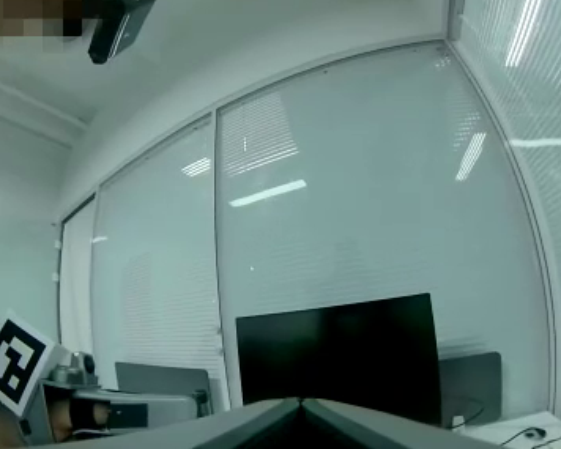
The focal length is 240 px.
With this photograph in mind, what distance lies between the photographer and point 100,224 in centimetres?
168.7

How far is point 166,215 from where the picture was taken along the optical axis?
4.301ft

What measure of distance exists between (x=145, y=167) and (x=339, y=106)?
1277 mm

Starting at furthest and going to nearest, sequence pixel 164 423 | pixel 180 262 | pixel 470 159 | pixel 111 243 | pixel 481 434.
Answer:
1. pixel 111 243
2. pixel 180 262
3. pixel 470 159
4. pixel 481 434
5. pixel 164 423

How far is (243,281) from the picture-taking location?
975 mm

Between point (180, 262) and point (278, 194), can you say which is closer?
point (278, 194)

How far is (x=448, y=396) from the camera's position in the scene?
19.65 inches

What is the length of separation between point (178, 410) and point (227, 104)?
1486 millimetres

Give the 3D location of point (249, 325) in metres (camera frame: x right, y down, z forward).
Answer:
(-0.105, 0.325, 0.728)

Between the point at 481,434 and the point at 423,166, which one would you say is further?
the point at 423,166

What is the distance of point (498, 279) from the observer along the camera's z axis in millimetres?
588

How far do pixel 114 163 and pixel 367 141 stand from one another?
6.419ft

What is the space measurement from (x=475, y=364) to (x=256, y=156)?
1.197 metres

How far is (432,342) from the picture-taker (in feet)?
1.561

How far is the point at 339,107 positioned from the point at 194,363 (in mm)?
1336

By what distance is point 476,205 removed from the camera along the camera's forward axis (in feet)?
2.269

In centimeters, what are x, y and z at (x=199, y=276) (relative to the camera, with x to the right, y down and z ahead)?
(-38.4, 23.2, 107.7)

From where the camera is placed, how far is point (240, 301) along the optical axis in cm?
95.2

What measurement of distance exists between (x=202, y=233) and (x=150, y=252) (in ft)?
1.352

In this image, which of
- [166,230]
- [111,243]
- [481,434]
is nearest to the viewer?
[481,434]

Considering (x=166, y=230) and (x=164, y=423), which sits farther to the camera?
(x=166, y=230)

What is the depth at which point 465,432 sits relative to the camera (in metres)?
0.417

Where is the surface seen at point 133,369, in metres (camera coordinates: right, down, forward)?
(-0.862, 0.767, 1.071)
